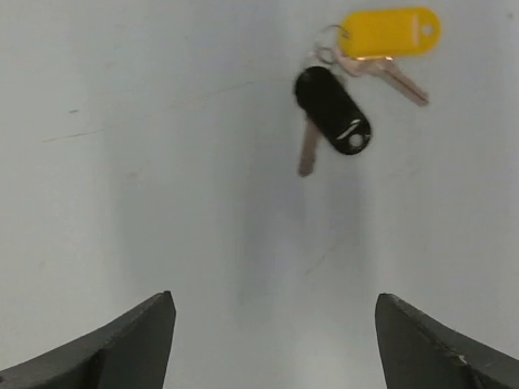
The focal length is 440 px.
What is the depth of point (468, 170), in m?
0.227
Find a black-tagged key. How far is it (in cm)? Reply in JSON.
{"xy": [328, 104], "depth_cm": 22.8}
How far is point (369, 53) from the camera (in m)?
0.224
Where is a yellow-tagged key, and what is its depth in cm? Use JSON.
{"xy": [407, 30], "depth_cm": 21.9}
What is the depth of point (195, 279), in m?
0.253
